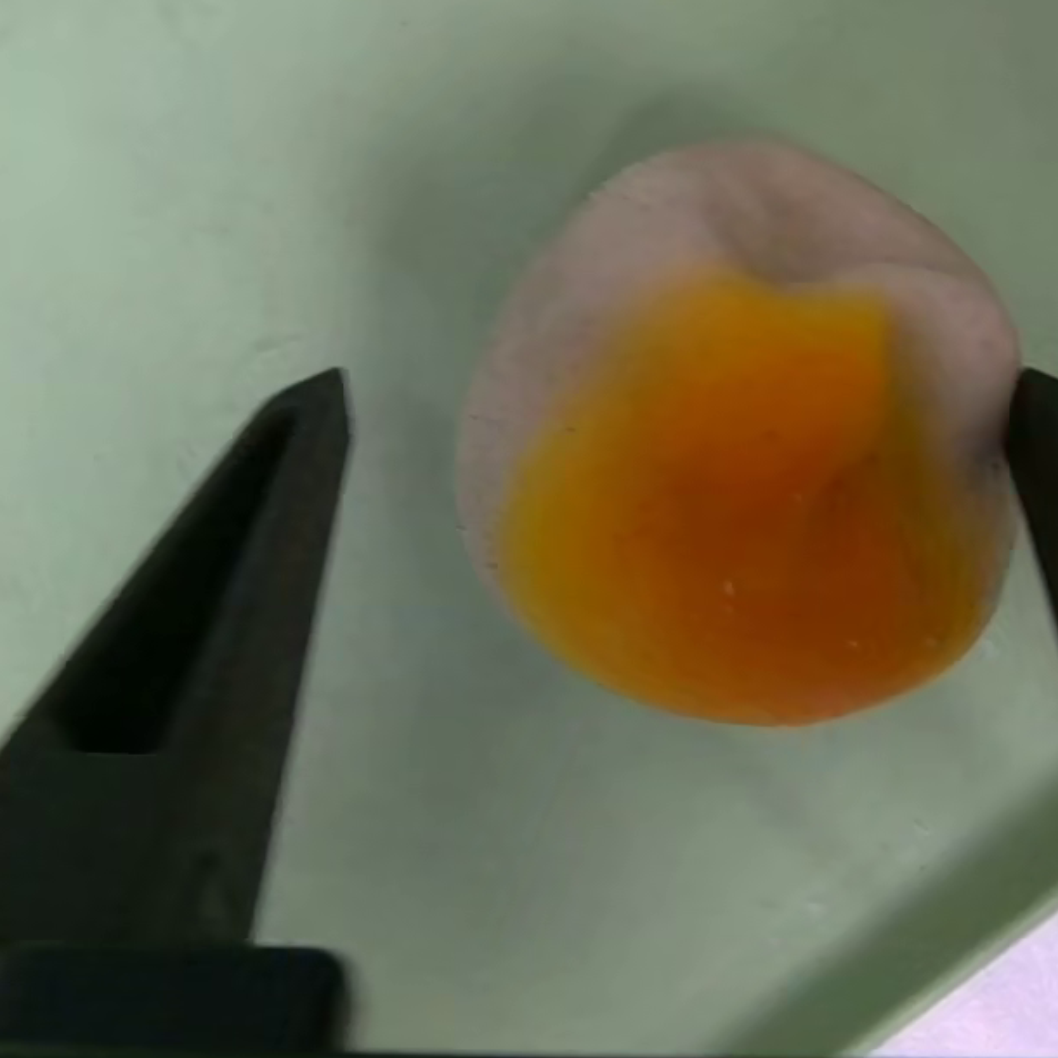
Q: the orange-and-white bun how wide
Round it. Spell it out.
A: six centimetres
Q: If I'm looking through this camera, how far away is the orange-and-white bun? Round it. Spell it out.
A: ten centimetres
